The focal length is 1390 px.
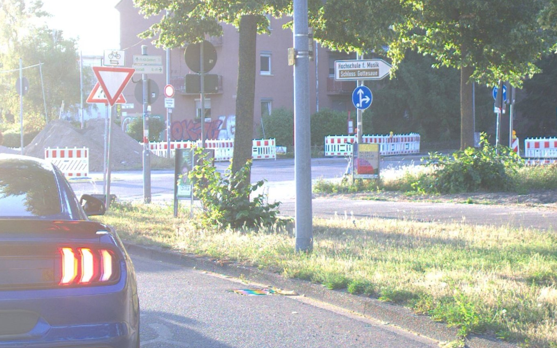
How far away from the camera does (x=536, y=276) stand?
497 inches

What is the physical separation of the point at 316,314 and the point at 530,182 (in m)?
20.8

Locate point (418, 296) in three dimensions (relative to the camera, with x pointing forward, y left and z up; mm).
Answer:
(11440, -1153, -1004)

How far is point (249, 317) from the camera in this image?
37.4 feet

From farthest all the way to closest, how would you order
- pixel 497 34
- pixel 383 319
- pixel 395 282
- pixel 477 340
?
1. pixel 497 34
2. pixel 395 282
3. pixel 383 319
4. pixel 477 340

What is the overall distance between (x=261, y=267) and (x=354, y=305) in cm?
266

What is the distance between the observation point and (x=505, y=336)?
9.41 meters

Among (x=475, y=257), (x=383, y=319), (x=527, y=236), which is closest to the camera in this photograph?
(x=383, y=319)

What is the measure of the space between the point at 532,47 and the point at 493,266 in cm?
1853

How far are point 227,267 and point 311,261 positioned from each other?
1.09 meters

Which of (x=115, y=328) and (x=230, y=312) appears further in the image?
(x=230, y=312)

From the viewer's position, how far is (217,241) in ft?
57.7

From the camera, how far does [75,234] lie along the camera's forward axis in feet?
22.4

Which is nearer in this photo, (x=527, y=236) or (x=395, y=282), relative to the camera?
(x=395, y=282)

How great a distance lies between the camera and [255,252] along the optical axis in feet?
51.6

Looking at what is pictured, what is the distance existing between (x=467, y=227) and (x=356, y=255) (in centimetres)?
469

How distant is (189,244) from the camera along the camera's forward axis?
17305 mm

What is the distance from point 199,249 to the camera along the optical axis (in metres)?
16.3

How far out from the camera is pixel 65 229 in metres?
6.79

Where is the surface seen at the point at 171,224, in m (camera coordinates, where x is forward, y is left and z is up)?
(21.18, 1.63, -0.77)

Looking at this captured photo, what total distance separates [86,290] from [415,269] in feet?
22.6

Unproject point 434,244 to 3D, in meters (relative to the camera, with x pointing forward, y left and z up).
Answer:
(16.76, -1.88, -0.84)

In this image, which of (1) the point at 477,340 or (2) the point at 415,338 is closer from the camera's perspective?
(1) the point at 477,340
